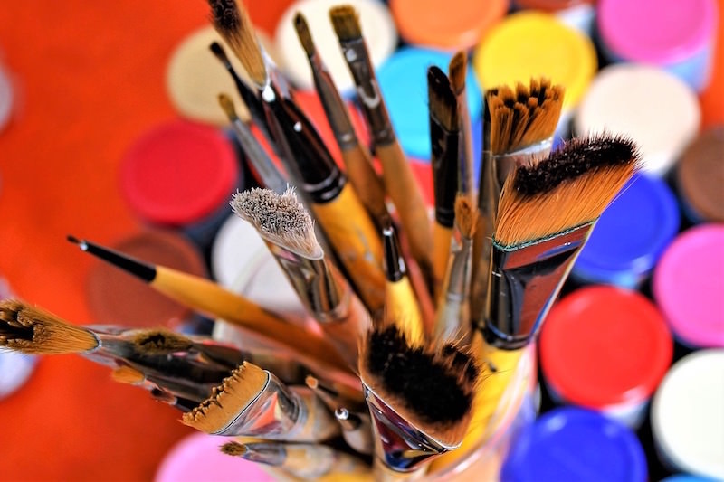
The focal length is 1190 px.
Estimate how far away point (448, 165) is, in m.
0.271
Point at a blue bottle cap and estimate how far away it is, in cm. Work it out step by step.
Location: (630, 234)
Edge pixels: (594, 282), (666, 185)
Size in the image = sqrt((666 - 594)**2 + (282 - 185)**2) = 121 px
Physical size ~ 3.7 cm
Distance = focal length * physical size / size in the image = 1190 * 3.7 / 121 = 36.4 cm
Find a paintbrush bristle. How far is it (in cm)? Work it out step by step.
Location: (564, 188)
Edge pixels: (493, 235), (634, 145)
Size in the image = sqrt((634 - 493)**2 + (235 - 145)**2) = 167 px
Physical size ~ 3.3 cm
Distance = focal length * physical size / size in the image = 1190 * 3.3 / 167 = 23.5 cm
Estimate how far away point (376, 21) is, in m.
0.395
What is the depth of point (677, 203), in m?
0.368
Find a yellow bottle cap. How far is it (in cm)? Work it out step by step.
Location: (536, 54)
Edge pixels: (477, 47), (596, 62)
Size in the image = sqrt((596 - 477)**2 + (62 - 47)**2) = 120 px
Physical size ~ 3.9 cm
Distance = focal length * physical size / size in the image = 1190 * 3.9 / 120 = 38.7 cm
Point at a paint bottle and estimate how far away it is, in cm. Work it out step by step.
Location: (604, 351)
Edge pixels: (568, 295), (644, 416)
Size in the image = sqrt((644 - 568)**2 + (416 - 295)**2) = 143 px
Physical size ~ 4.2 cm
Distance = focal length * physical size / size in the image = 1190 * 4.2 / 143 = 35.0 cm
